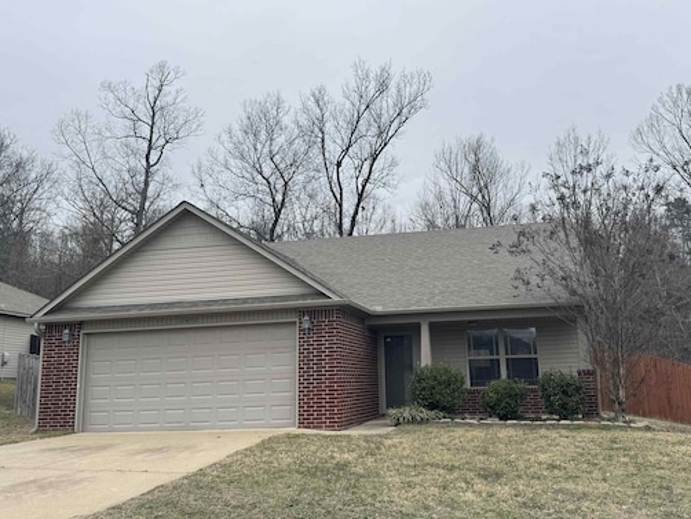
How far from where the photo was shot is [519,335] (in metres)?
15.9

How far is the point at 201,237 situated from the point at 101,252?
25088mm

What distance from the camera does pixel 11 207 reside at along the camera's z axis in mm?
40800

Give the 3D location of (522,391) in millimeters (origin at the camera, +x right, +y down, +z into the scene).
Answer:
(3696, 2757, 14053)

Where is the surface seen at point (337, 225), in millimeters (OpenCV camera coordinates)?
(-384, -1797, 35197)

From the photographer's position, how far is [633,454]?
31.0 ft

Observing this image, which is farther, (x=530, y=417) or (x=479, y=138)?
(x=479, y=138)

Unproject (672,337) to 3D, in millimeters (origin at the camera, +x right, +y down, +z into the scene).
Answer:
(12359, 2967, 25177)

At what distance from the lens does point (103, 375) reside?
1485 centimetres

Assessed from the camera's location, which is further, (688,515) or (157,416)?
(157,416)

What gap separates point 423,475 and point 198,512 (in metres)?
2.86

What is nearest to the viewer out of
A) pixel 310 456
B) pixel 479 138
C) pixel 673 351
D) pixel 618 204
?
pixel 310 456

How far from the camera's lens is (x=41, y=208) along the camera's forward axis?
138 ft

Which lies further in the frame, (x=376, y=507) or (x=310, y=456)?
(x=310, y=456)

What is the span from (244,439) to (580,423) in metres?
6.42

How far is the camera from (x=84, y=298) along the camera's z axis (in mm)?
15197

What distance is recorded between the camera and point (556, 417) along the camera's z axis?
13.9 meters

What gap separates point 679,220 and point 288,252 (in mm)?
16599

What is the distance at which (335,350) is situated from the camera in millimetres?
13415

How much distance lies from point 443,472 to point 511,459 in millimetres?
1279

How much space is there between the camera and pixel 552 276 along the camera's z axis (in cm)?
1387

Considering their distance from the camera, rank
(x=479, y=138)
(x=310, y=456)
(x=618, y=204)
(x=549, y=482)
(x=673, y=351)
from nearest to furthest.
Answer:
(x=549, y=482) < (x=310, y=456) < (x=618, y=204) < (x=673, y=351) < (x=479, y=138)

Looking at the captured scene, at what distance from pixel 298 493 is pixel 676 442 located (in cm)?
653
